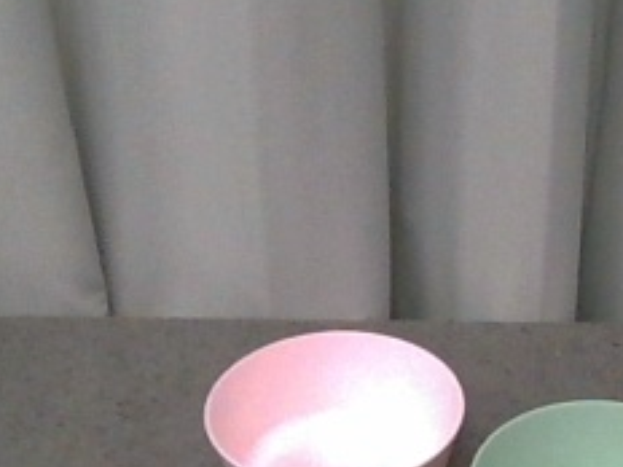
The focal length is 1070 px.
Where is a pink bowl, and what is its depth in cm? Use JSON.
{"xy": [334, 425], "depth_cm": 55.0}
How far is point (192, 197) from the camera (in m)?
0.612
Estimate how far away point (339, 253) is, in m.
0.629
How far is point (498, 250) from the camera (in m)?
0.636
